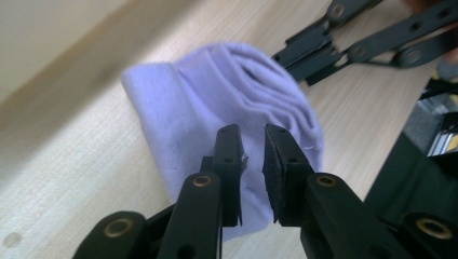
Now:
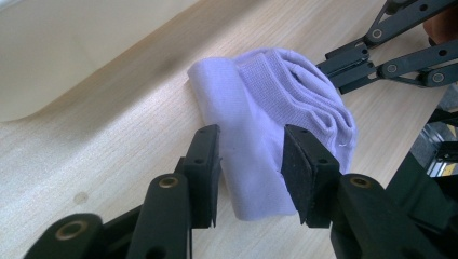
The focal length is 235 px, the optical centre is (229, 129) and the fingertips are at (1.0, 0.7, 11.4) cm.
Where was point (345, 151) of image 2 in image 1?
[312, 154]
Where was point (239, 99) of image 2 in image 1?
[179, 109]
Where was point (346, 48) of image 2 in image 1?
[307, 32]
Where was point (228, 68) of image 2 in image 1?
[162, 75]
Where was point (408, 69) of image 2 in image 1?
[379, 50]
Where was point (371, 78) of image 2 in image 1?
[339, 64]
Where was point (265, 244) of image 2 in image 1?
out of view
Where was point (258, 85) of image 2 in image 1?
[207, 89]
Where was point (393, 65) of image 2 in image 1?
[361, 46]
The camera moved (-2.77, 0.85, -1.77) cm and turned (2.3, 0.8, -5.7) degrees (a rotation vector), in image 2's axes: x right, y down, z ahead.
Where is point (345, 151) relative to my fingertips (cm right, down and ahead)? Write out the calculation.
Match in image 1: (312, 154)
Lens distortion: small
Without the rotation = (312, 154) rotated by (-2.3, -0.8, 5.7) degrees = (305, 171)
Parallax in x = 305 - 345 = -40 px
Pixels from centre = 305 - 229 = 76 px
Depth = (focal length * move right - pixels from centre * move ahead) / parallax = (235 * (-2.77) - 76 * (-1.77)) / (-40) = (-650.95 - (-134.52)) / (-40) = -516.43 / (-40) = 12.9 cm
Right of the camera = (x - centre x) * depth / focal length = (345 - 229) * 12.9 / 235 = 6.4 cm
Down from the camera = (y - centre y) * depth / focal length = (151 - 129) * 12.9 / 235 = 1.2 cm
Offset = (right, down, depth) - fingertips = (6.4, 1.2, 12.9) - (1.0, 0.7, 11.4) = (5.4, 0.5, 1.5) cm
Would closing now pinch that exact spot? no
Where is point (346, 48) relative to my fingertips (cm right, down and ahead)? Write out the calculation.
Match in image 1: (307, 32)
Lens distortion: small
Without the rotation = (307, 32) rotated by (-2.3, -0.8, 5.7) degrees = (311, 51)
Parallax in x = 311 - 346 = -35 px
Pixels from centre = 311 - 229 = 82 px
Depth = (focal length * move right - pixels from centre * move ahead) / parallax = (235 * (-2.77) - 82 * (-1.77)) / (-35) = (-650.95 - (-145.14)) / (-35) = -505.81 / (-35) = 14.5 cm
Right of the camera = (x - centre x) * depth / focal length = (346 - 229) * 14.5 / 235 = 7.2 cm
Down from the camera = (y - centre y) * depth / focal length = (48 - 129) * 14.5 / 235 = -5.0 cm
Offset = (right, down, depth) - fingertips = (7.2, -5.0, 14.5) - (1.0, 0.7, 11.4) = (6.2, -5.7, 3.1) cm
Would closing now pinch that exact spot? no
